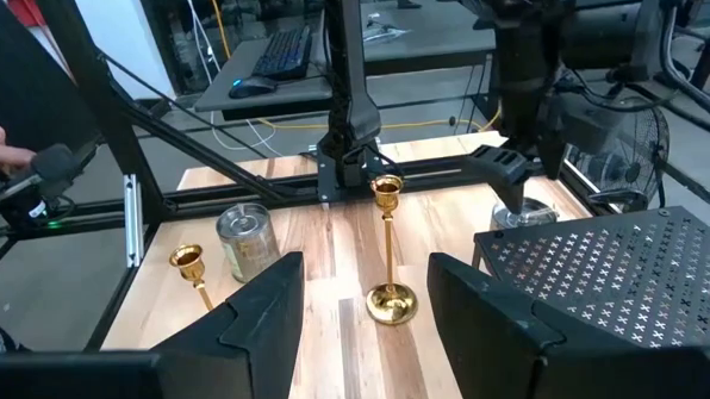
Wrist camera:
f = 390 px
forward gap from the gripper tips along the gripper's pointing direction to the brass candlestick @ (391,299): 33 cm.
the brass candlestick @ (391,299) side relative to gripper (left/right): Right.
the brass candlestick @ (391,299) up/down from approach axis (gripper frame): Down by 24 cm.
